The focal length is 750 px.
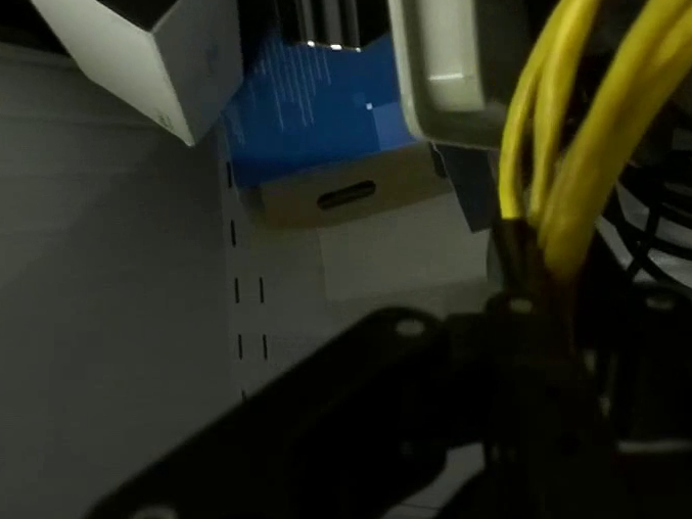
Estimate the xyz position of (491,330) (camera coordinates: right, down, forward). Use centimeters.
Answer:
(2.3, 1.1, 11.9)

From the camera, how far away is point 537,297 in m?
0.127

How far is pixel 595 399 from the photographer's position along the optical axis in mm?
93

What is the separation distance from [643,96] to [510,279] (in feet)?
0.134

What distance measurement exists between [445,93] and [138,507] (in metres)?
0.126

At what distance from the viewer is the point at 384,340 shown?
11.5cm

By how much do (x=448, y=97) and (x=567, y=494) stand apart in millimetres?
125

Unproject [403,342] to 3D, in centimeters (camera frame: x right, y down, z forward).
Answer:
(0.9, 1.3, 11.4)

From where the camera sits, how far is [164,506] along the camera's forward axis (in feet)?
0.285

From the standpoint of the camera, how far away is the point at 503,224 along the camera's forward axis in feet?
0.525

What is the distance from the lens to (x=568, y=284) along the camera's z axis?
15.0 centimetres

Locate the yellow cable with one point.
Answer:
(645, 67)

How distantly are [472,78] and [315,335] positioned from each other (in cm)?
33.6

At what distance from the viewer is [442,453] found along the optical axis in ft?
0.414

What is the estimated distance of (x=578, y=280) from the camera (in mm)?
145
